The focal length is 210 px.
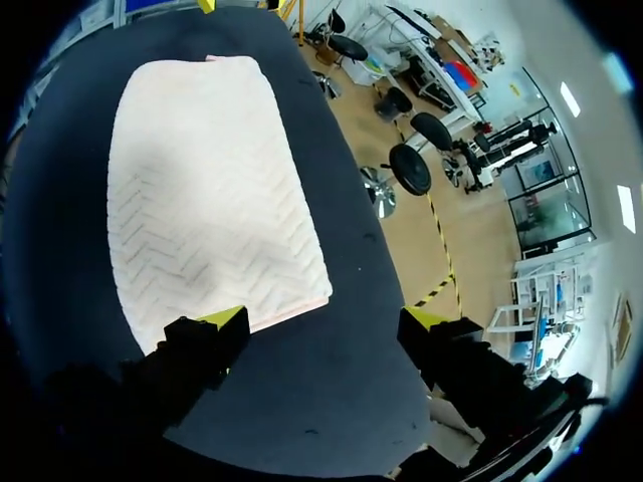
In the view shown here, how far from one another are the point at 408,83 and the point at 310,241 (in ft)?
9.666

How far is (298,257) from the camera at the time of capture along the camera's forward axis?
224 mm

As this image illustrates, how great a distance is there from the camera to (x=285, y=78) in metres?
0.278

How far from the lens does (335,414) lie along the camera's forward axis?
0.665ft

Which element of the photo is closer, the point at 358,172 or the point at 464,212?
the point at 358,172

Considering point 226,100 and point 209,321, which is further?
point 226,100

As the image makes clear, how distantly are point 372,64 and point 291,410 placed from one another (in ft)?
7.068

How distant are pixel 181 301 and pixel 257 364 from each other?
0.100 metres

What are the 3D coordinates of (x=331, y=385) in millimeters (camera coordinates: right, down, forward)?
(5, 176, 211)

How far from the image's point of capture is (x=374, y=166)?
1368 millimetres

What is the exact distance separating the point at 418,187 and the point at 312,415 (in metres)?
1.046

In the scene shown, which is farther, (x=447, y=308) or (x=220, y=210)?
(x=447, y=308)

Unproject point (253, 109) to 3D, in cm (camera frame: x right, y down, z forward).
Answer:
(-9.8, -17.5, 23.6)

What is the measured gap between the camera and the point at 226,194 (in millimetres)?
206

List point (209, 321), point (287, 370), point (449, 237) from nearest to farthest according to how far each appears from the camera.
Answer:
point (209, 321), point (287, 370), point (449, 237)

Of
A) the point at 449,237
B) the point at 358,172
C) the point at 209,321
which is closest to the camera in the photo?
the point at 209,321

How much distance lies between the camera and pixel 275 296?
0.197 metres

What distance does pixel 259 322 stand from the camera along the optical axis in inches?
6.78

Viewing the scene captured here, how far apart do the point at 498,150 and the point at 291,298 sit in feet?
8.865

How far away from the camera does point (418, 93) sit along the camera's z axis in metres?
2.057

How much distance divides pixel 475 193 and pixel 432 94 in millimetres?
1435

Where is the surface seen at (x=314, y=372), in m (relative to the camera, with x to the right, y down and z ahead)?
(-0.013, 0.152, 0.208)

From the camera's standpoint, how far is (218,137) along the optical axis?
0.208m
